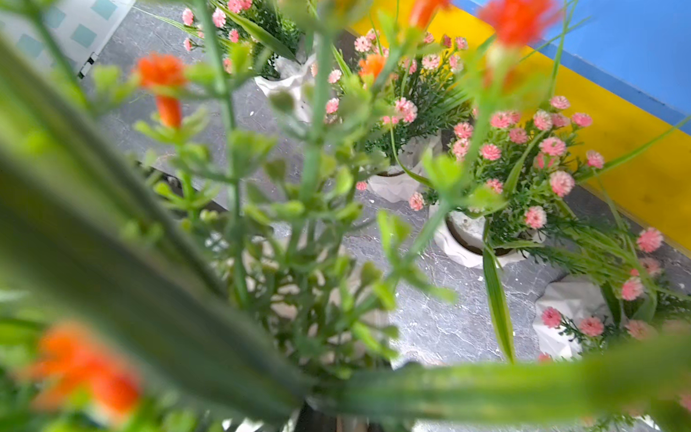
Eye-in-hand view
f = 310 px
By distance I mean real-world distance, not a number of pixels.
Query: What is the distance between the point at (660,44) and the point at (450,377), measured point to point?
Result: around 0.221 meters
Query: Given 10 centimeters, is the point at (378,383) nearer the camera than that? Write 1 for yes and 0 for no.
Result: 1
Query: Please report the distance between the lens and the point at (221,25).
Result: around 0.227 meters
